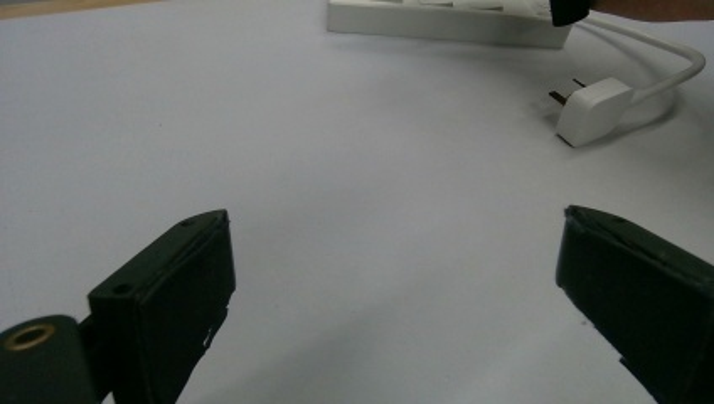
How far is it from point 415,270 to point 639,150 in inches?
7.18

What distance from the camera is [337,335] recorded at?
0.143 m

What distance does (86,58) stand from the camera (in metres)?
0.267

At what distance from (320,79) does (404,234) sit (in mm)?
146

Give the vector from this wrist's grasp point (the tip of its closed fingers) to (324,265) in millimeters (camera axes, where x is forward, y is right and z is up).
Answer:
(51, -25, -22)

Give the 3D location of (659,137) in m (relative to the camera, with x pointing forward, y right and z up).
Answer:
(0.245, 0.206, 0.044)

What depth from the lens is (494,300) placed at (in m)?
0.157

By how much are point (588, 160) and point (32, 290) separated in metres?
0.292

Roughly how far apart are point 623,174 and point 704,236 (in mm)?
50

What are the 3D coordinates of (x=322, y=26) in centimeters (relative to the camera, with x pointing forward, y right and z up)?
(32.6, -2.9, 15.7)

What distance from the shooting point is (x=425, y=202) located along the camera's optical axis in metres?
0.192

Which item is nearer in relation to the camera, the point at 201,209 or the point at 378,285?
the point at 378,285

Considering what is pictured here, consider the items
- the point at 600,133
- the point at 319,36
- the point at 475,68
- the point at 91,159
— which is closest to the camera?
the point at 91,159

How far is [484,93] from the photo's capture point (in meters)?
0.268

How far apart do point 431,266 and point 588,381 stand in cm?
7.2

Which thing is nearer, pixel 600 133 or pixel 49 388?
pixel 49 388

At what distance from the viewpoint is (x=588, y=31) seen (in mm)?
356

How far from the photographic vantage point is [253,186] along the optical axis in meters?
0.192

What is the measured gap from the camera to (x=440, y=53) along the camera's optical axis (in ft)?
1.002

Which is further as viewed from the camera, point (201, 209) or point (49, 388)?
point (201, 209)

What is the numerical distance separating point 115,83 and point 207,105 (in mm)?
71

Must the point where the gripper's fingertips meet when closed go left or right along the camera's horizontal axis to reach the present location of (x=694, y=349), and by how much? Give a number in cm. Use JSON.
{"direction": "right", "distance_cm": 4.6}

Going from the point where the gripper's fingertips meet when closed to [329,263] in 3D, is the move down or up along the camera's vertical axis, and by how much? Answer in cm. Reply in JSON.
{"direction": "down", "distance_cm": 2.1}

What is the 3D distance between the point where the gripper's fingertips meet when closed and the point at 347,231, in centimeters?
6.6

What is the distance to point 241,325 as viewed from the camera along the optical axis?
0.143m

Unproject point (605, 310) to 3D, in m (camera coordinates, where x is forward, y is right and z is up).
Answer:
(0.076, 0.052, -0.023)

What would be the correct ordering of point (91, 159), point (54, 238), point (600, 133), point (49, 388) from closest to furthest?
point (49, 388)
point (54, 238)
point (91, 159)
point (600, 133)
